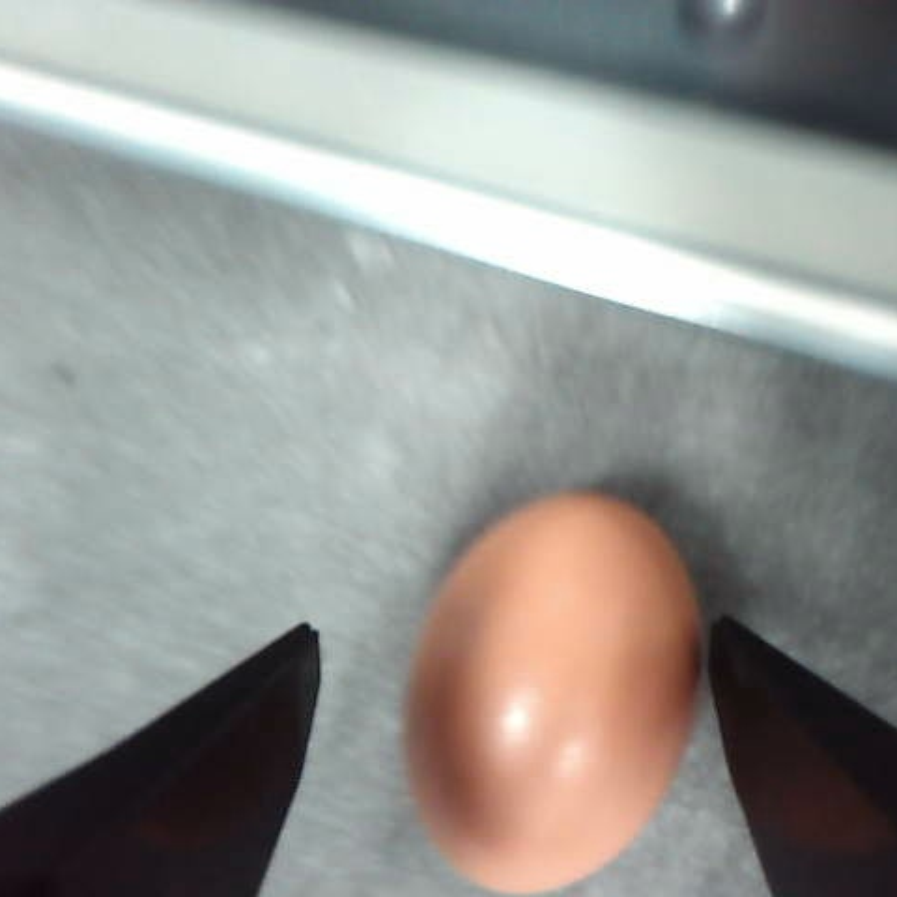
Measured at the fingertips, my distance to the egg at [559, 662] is 0.01 m.
